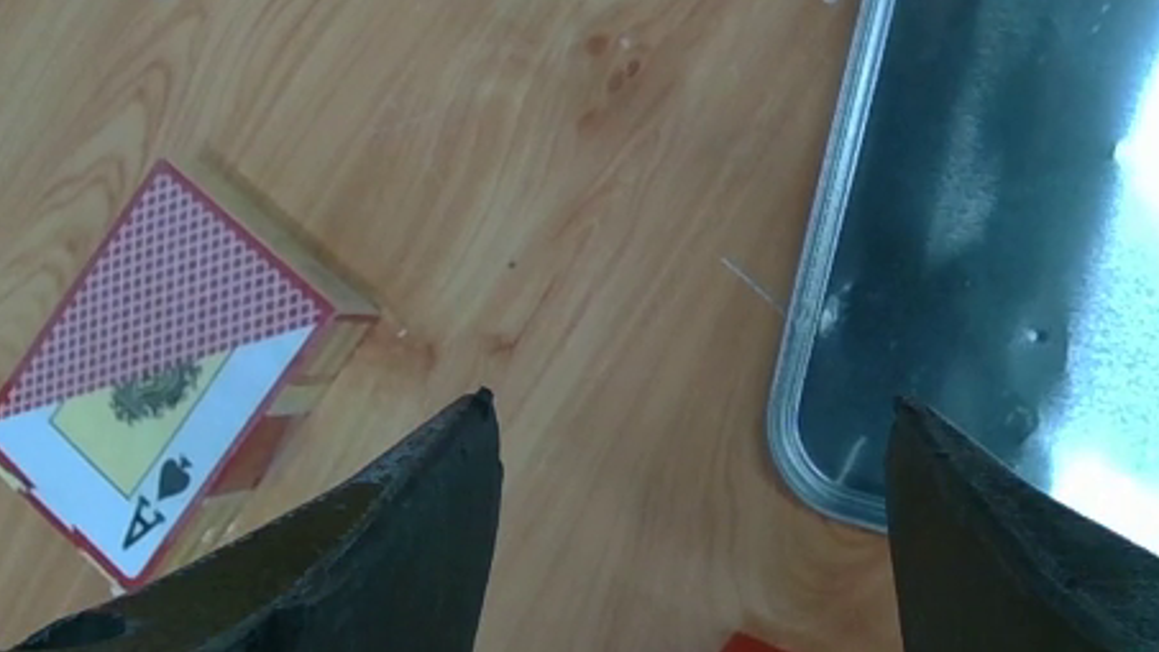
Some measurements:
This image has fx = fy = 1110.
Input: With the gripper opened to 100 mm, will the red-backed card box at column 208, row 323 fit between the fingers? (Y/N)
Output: Y
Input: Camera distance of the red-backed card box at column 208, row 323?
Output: ~270 mm
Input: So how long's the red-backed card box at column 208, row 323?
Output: ~95 mm
